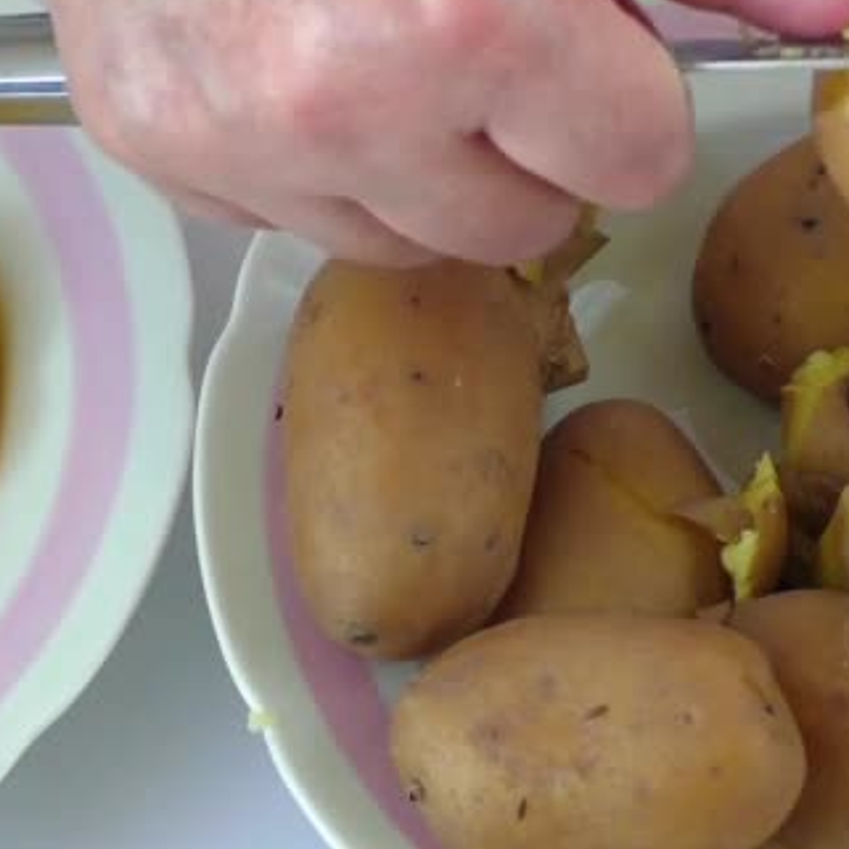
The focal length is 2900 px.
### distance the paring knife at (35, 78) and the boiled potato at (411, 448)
Roughly 9.2 centimeters.

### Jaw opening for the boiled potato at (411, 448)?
roughly 4.4 centimeters

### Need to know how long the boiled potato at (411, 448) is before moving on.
I'd guess 6.8 centimeters.

